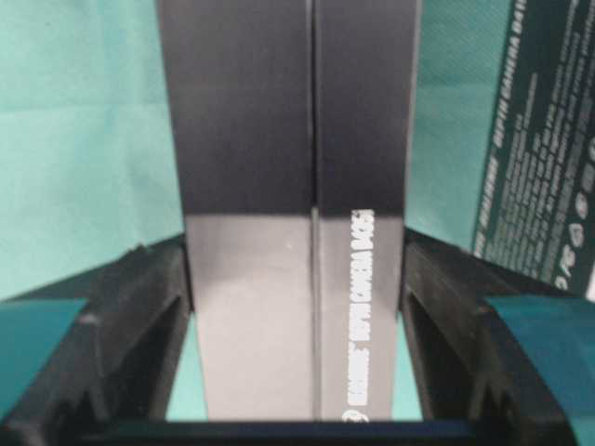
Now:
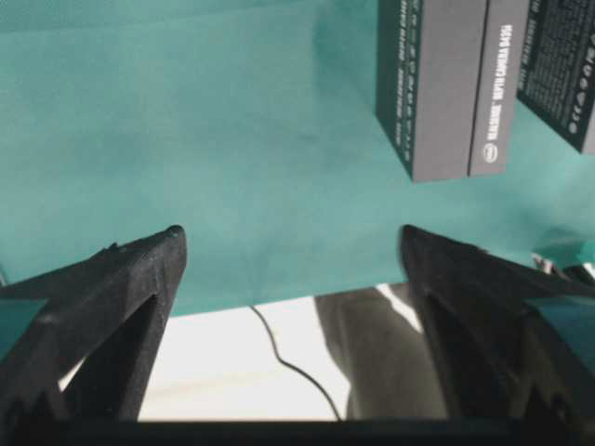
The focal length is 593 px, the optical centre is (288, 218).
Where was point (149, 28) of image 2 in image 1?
out of view
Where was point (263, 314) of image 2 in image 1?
out of view
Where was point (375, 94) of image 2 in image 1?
hidden
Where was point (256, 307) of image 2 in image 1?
out of view
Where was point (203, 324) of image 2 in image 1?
out of view
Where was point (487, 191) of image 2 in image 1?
hidden
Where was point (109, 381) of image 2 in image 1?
on the gripper
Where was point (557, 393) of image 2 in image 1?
on the gripper
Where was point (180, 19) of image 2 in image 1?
out of view
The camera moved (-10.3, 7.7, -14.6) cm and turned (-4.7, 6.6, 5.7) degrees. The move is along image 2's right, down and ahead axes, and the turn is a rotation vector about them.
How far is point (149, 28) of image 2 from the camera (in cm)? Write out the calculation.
In image 1: out of view, so can't triangulate
Depth ~ 34.3 cm
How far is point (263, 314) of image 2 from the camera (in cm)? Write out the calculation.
In image 1: out of view, so can't triangulate
Depth ~ 47.7 cm
